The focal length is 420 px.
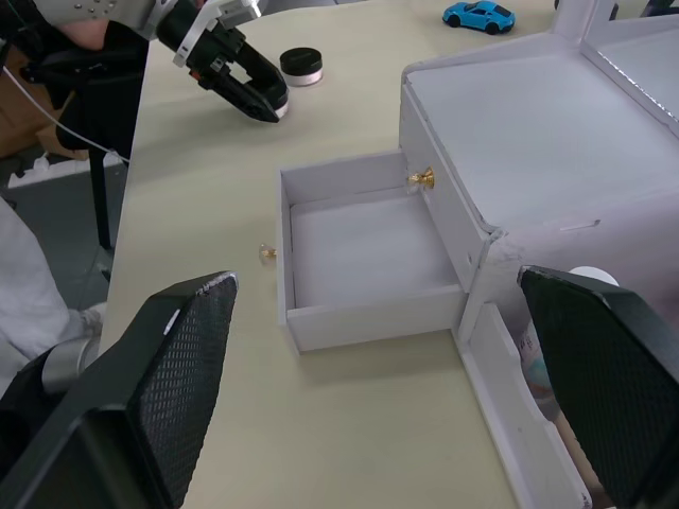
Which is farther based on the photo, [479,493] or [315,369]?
[315,369]

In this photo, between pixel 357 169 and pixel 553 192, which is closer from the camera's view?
pixel 553 192

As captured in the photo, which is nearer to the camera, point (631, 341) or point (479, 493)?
point (631, 341)

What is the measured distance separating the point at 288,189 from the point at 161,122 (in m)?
0.228

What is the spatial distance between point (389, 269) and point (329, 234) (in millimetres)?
61

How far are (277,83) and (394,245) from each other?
236 mm

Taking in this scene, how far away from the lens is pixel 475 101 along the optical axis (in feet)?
0.876

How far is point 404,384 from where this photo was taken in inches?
10.72

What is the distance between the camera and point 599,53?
0.898ft

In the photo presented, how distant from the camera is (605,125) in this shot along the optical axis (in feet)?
0.802

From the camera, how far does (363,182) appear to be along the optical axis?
352 mm

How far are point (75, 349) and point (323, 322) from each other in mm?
252

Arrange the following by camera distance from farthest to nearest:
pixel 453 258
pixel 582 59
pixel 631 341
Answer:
1. pixel 582 59
2. pixel 453 258
3. pixel 631 341

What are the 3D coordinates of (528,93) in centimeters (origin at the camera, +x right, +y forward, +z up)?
(12.6, 27.1, 10.3)

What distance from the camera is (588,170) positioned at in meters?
0.219

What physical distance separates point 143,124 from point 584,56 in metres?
0.439

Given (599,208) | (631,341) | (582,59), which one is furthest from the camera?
(582,59)

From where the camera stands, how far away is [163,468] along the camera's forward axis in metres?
0.062

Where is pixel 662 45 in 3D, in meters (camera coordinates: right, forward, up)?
(0.224, 0.283, 0.141)

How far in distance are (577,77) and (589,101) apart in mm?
29

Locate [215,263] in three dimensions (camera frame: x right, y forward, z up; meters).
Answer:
(-0.100, 0.340, -0.011)

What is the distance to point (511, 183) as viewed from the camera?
215 millimetres

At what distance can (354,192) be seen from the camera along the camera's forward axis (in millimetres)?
361
